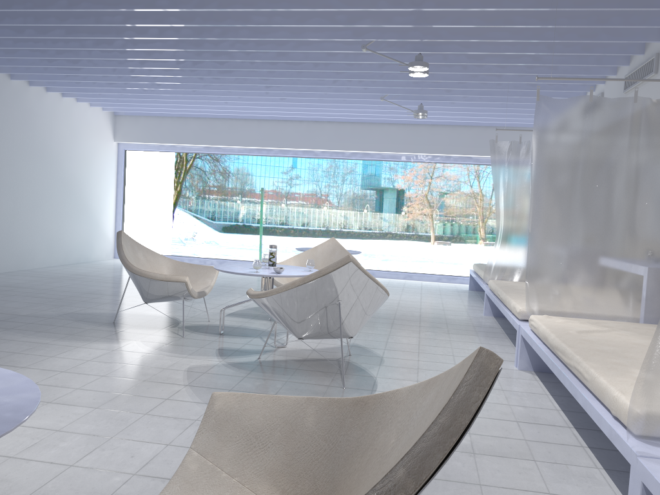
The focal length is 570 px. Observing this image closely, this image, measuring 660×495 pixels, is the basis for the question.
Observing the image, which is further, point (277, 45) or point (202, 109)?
point (202, 109)

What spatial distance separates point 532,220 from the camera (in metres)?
3.87

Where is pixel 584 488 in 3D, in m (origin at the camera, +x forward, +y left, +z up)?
(2.17, -0.97, -0.91)

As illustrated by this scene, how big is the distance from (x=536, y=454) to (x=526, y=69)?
4.20 metres

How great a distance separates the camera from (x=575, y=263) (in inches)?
151

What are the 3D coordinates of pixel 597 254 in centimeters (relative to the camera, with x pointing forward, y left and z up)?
(380, -178, -5)

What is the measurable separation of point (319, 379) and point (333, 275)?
65cm

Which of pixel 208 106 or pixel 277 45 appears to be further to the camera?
pixel 208 106

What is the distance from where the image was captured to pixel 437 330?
5120mm

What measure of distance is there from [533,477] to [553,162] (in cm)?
227

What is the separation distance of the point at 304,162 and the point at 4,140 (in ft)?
17.2

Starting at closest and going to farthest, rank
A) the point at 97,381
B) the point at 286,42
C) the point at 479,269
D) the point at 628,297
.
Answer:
1. the point at 97,381
2. the point at 628,297
3. the point at 286,42
4. the point at 479,269

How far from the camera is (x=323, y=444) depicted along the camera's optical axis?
1446 millimetres

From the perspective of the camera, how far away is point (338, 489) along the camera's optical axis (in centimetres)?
134

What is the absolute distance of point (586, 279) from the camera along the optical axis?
3819 millimetres

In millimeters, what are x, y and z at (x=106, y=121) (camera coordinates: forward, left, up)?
(9442, 3700, 2081)

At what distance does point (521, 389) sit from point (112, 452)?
2.32 m

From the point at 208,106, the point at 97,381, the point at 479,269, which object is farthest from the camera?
the point at 208,106

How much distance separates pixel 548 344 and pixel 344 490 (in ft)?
7.08

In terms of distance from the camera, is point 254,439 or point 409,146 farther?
point 409,146

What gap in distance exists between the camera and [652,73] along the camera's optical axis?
4482mm

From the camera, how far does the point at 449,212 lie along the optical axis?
10.6 m

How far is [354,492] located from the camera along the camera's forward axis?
1250 mm
